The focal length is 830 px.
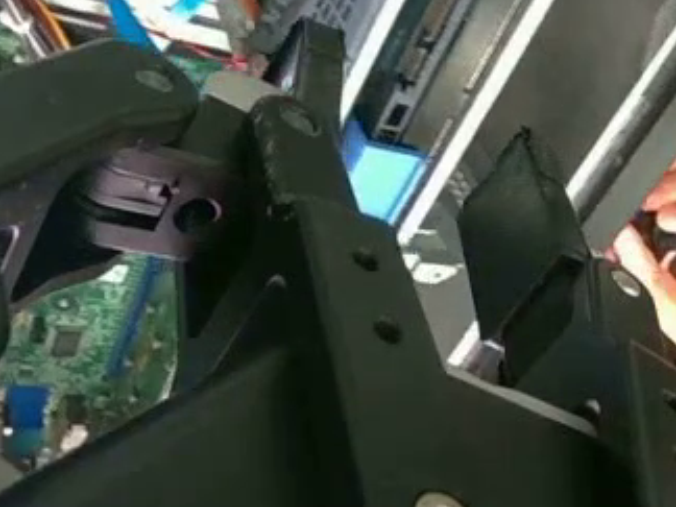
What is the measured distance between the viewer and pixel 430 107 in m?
0.240

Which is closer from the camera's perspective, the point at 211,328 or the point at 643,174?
the point at 211,328

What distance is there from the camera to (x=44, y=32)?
27.5cm

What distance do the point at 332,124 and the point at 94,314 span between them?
0.356 metres

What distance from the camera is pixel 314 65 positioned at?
5.35 inches

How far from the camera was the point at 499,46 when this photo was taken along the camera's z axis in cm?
23.3

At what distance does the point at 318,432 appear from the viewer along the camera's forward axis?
74 millimetres

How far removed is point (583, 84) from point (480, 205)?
15.4cm

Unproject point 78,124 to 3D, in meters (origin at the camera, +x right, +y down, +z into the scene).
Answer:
(-0.029, -0.014, 0.091)

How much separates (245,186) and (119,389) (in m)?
0.377

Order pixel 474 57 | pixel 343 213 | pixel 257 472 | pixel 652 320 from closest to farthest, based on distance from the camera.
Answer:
pixel 257 472, pixel 343 213, pixel 652 320, pixel 474 57

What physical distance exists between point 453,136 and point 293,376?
0.180 m

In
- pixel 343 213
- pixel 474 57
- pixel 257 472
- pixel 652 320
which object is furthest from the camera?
pixel 474 57

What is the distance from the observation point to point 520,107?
31.4cm

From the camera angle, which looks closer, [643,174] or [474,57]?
[474,57]

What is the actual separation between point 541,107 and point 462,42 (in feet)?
0.277

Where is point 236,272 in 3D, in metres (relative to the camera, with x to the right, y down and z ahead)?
(-0.013, 0.002, 0.111)

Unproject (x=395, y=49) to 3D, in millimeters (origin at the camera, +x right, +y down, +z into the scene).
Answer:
(16, -58, 231)

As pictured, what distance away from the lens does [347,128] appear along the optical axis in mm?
247

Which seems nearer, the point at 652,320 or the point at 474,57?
the point at 652,320

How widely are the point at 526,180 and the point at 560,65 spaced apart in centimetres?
17.2

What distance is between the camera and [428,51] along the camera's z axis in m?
0.225

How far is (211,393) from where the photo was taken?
0.075 metres
